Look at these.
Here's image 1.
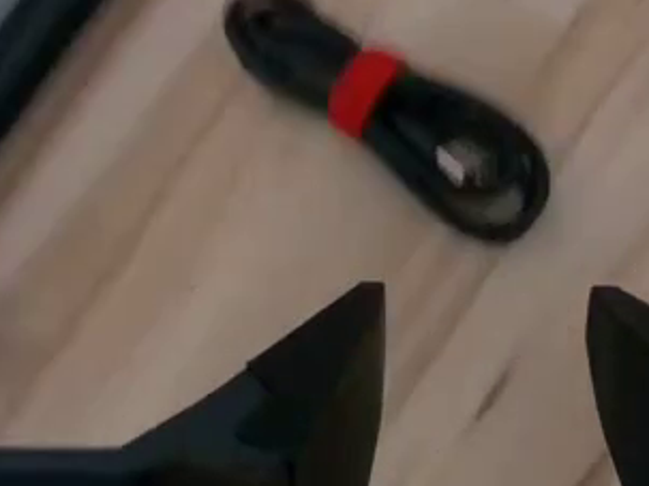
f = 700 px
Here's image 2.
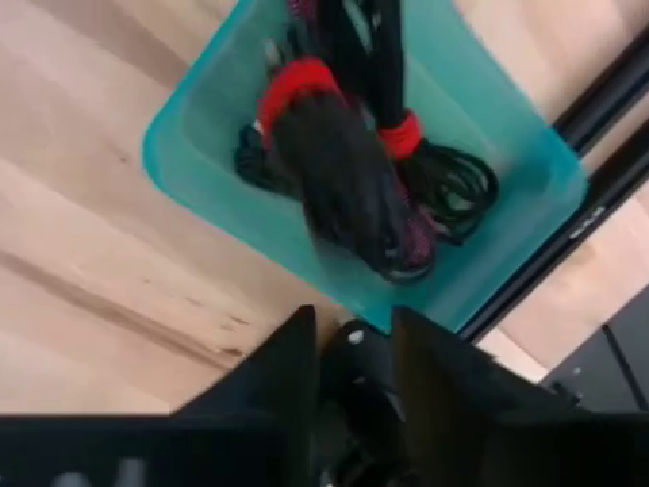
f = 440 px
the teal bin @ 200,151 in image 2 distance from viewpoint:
232 millimeters
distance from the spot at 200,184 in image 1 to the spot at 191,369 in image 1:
65 millimeters
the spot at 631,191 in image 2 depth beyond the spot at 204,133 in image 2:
65 millimeters
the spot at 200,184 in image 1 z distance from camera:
259 millimeters
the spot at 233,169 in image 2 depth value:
240 millimeters
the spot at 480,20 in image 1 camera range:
238 millimeters
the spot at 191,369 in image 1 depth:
253 millimeters
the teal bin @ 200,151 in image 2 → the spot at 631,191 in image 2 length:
277 millimeters
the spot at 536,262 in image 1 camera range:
225 millimeters
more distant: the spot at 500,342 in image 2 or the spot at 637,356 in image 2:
the spot at 637,356 in image 2
